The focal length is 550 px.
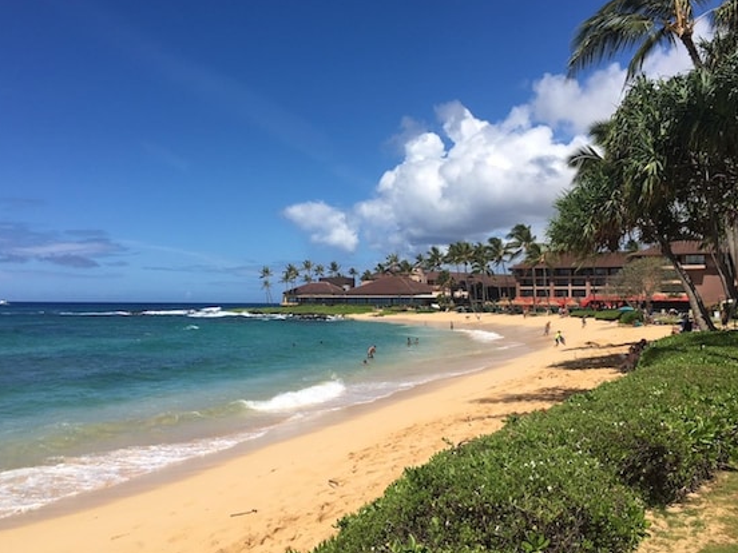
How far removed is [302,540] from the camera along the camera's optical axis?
6.00m

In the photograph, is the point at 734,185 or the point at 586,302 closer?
the point at 734,185

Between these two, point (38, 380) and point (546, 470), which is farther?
point (38, 380)

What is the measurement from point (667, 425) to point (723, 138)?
593 cm

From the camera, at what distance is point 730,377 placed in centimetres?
736

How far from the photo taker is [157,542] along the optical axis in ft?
21.6

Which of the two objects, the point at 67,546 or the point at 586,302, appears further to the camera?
the point at 586,302

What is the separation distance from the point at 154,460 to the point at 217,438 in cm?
194

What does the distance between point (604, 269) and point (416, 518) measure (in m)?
75.2

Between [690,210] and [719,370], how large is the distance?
9.04m

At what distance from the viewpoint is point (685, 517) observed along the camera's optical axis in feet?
15.3

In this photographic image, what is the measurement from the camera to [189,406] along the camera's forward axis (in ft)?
53.5

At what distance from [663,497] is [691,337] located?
9.43 m

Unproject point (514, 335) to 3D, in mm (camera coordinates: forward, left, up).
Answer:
(45593, -11855, -4893)

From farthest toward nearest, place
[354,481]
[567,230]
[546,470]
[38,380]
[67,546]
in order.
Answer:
1. [38,380]
2. [567,230]
3. [354,481]
4. [67,546]
5. [546,470]

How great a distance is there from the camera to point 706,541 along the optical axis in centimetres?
423

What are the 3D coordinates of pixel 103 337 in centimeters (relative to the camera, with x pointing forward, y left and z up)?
(4838, 2355, -541)

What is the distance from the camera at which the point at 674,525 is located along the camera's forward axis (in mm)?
4532

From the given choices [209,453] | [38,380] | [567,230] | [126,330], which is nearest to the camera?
[209,453]

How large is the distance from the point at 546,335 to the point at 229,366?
25565 mm

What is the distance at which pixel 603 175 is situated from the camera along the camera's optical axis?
13842 mm

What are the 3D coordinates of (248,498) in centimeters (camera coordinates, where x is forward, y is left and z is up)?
(798, 177, -325)

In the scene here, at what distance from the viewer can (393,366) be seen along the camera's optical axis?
86.1 ft
